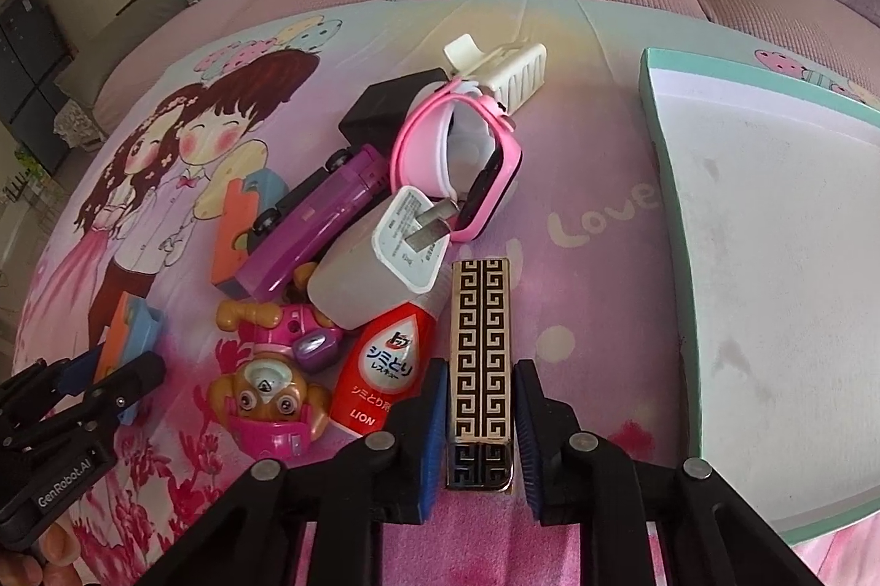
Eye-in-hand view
width of the gold patterned box at pixel x=481, y=429 in scene ... 1.8 cm.
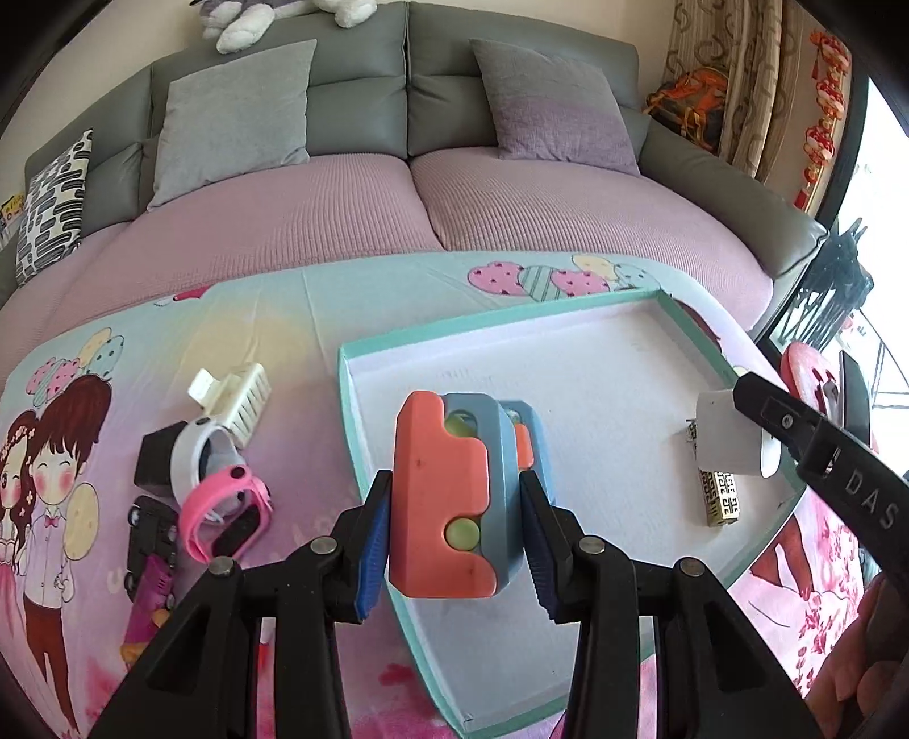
width of the orange-and-blue toy at pixel x=462, y=447 in scene ... 4.0 cm.
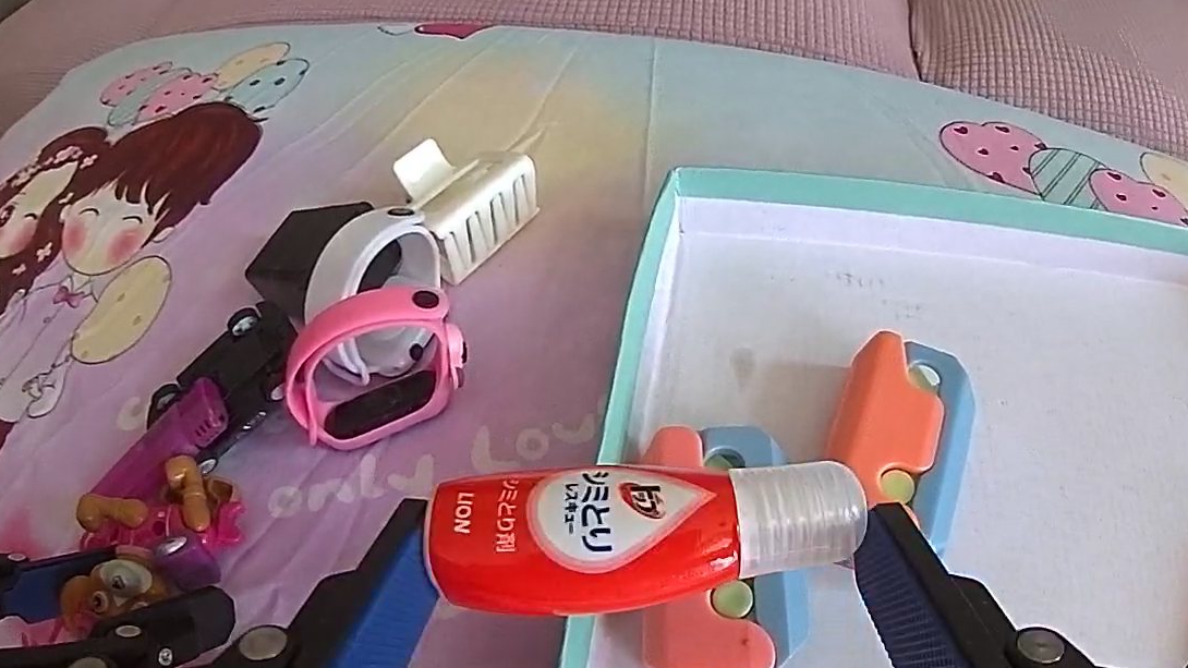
width of the red squeeze bottle at pixel x=605, y=536 in scene ... 2.3 cm.
